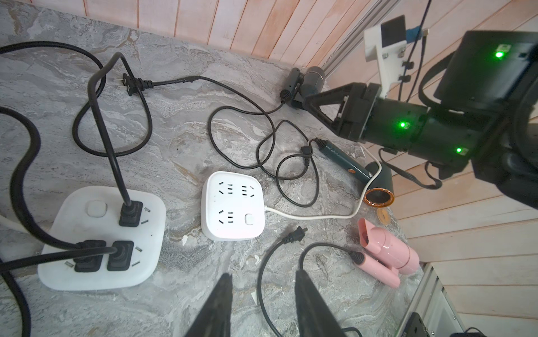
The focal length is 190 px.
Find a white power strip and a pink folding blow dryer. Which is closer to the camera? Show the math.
White power strip: at (232, 193), depth ≈ 29.1 cm
Pink folding blow dryer: at (395, 254), depth ≈ 41.6 cm
Compare the depths: 29.1 < 41.6
Closer: white power strip
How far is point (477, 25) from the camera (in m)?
0.45
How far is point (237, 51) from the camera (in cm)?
50.3
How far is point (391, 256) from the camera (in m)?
0.42
